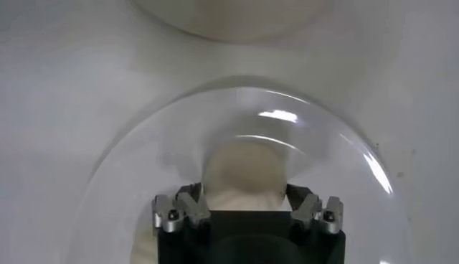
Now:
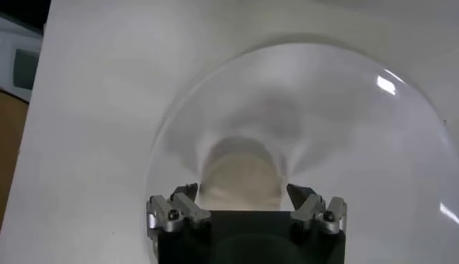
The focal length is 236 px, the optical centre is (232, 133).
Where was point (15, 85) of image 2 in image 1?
out of view
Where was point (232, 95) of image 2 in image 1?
[160, 147]
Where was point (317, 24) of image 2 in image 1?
[242, 66]
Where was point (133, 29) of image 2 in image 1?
[51, 89]
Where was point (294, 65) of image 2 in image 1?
[221, 110]
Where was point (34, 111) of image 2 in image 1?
out of view
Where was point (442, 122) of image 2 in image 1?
[374, 147]
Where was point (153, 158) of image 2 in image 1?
[76, 230]
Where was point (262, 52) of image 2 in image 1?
[185, 102]
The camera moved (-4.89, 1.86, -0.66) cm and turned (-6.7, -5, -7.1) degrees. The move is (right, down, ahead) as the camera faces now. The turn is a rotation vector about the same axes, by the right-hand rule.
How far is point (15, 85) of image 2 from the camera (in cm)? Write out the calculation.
Match in image 1: out of view, so can't triangulate
Depth ≈ 73.4 cm
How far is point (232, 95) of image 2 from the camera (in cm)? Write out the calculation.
Match in image 1: (160, 147)
Lens distortion: small
With the camera's turn undone = (160, 147) rotated by (6.7, 5, 7.1) degrees = (182, 112)
Parallax in x = 182 − 232 = -50 px
Pixels from centre = 182 − 232 = -50 px
Depth = (focal length × move right − pixels from centre × move ahead) ÷ parallax = (236 × (-4.89) − (-50) × (-0.66)) ÷ (-50) = (-1154.04 − 33) ÷ (-50) = -1187.04 ÷ (-50) = 23.7 cm
